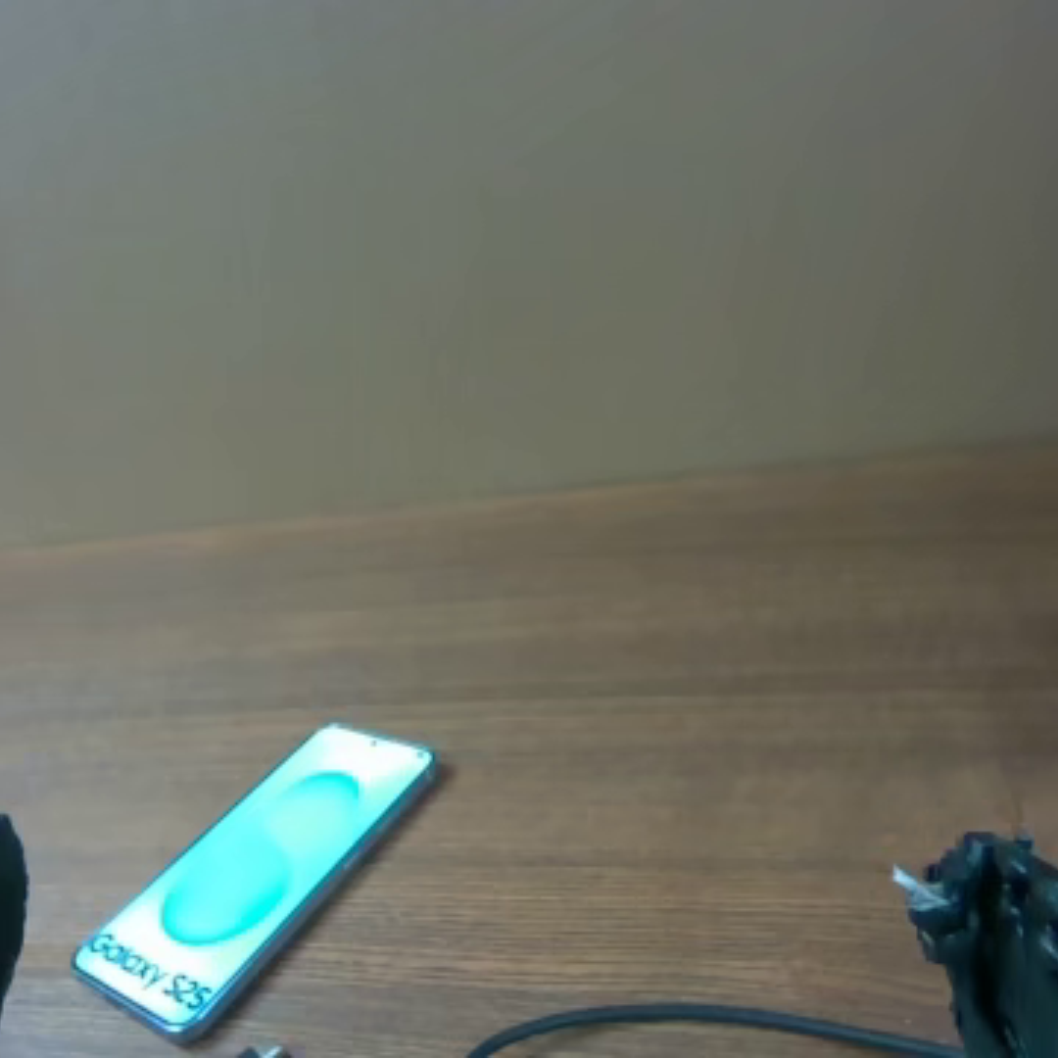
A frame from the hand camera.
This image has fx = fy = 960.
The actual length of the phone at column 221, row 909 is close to 14.1 cm.
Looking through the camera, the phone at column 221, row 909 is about 34.3 cm away.
